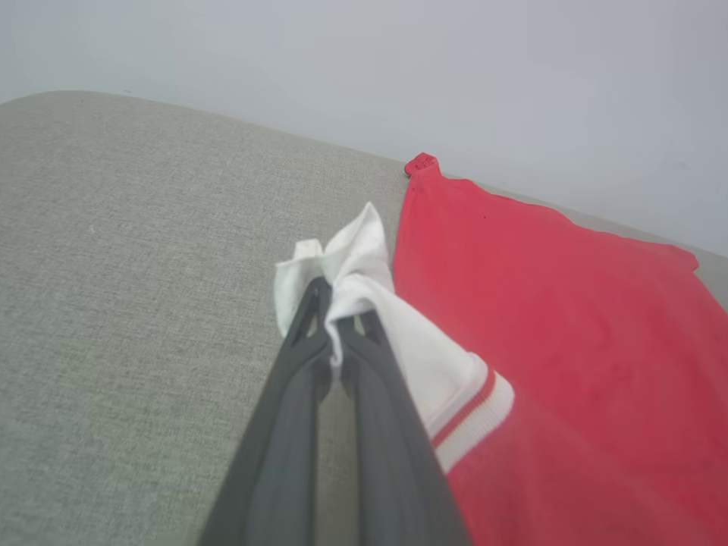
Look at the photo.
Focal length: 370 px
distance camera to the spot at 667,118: 57.4 cm
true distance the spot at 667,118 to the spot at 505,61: 28.7 cm
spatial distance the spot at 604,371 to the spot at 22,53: 82.9 cm
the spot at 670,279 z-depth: 36.5 cm
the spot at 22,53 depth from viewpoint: 50.4 cm
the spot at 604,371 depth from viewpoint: 25.5 cm
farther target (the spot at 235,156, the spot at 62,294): The spot at 235,156
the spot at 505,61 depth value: 52.2 cm
